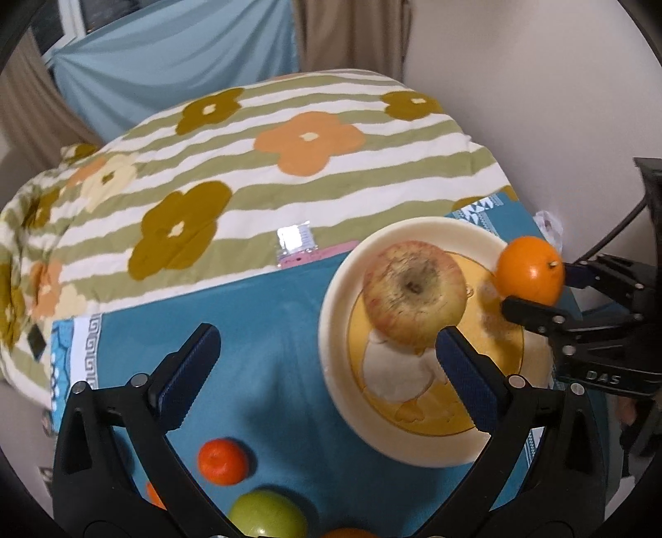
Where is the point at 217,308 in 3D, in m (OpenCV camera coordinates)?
(-0.100, 0.050, 0.210)

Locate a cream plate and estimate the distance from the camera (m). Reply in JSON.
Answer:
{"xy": [343, 286], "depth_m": 0.181}

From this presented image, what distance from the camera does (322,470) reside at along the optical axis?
0.136m

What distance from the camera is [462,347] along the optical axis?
0.281 ft

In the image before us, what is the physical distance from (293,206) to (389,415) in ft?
1.443

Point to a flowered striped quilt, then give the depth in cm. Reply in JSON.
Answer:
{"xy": [249, 165], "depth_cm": 57.4}

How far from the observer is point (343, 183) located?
1.798 feet

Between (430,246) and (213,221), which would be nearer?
(430,246)

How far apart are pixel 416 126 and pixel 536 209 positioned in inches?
18.75

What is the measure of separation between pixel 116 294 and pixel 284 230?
1.364 feet

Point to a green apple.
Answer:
[265, 515]

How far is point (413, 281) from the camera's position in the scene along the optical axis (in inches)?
5.72

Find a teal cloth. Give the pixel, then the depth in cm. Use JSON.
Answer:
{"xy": [257, 330], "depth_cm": 19.8}

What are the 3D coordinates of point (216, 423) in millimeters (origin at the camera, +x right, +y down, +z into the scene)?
(-89, 135, 154)

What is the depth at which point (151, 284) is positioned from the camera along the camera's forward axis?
42.1cm

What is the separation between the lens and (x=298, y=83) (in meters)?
0.792

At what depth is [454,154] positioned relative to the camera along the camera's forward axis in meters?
0.558

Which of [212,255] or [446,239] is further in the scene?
[212,255]

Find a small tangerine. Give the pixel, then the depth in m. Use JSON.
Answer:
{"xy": [223, 455], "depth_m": 0.120}

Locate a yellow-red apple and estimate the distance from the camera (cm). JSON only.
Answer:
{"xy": [414, 290], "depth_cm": 14.4}

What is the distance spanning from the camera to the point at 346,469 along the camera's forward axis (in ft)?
0.445

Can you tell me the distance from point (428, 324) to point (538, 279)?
0.277ft

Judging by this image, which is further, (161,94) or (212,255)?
(161,94)
